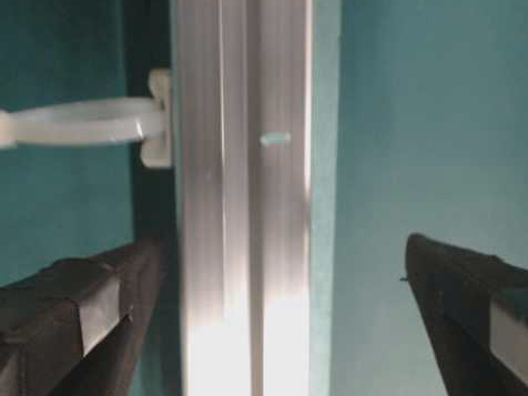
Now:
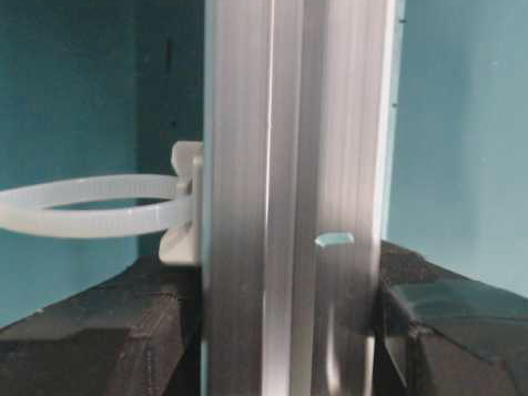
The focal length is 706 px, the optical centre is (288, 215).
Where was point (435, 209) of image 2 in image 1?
[386, 142]
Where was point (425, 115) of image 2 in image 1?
[373, 61]
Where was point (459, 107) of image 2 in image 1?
[403, 52]
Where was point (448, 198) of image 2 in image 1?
[397, 132]
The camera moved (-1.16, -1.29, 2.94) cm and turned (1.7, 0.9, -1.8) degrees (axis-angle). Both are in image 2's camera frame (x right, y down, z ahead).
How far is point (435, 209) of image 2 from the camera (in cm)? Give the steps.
Match in image 1: (386, 142)
Lens distortion: small
Corrected for the turn = (386, 142) rotated by (-1.7, -0.9, 1.8) degrees = (376, 166)
Disparity in x = 376 − 435 = -59 px
Pixels from centre = 376 − 288 = 88 px
Depth = (focal length × move right − pixels from centre × move ahead) ÷ disparity = (706 × (-1.16) − 88 × 2.94) ÷ (-59) = (-818.96 − 258.72) ÷ (-59) = -1077.68 ÷ (-59) = 18.3 cm
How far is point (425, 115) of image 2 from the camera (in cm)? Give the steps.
Match in image 1: (373, 61)
Lens distortion: small
Corrected for the turn = (373, 61) rotated by (-1.7, -0.9, 1.8) degrees = (366, 86)
Disparity in x = 366 − 425 = -59 px
Pixels from centre = 366 − 288 = 78 px
Depth = (focal length × move right − pixels from centre × move ahead) ÷ disparity = (706 × (-1.16) − 78 × 2.94) ÷ (-59) = (-818.96 − 229.32) ÷ (-59) = -1048.28 ÷ (-59) = 17.8 cm
